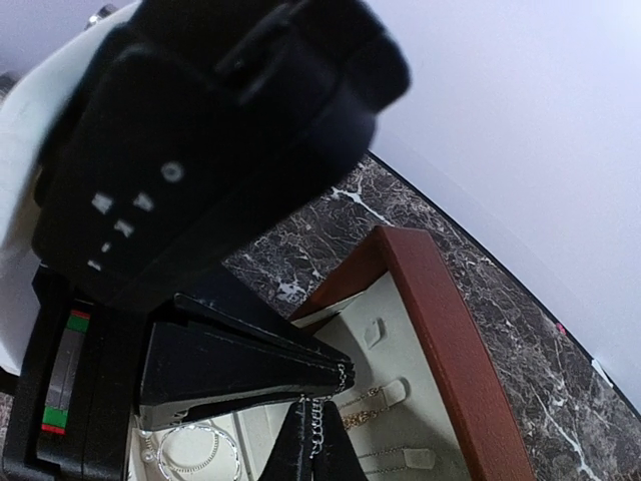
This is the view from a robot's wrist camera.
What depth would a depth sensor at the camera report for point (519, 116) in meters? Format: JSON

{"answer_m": 0.340}

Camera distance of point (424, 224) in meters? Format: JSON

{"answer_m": 0.436}

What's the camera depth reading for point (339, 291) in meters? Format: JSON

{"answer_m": 0.139}

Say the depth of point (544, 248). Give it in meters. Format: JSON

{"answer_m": 0.391}

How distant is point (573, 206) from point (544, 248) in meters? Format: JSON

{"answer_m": 0.075}

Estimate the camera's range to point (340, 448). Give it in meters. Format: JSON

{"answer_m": 0.067}

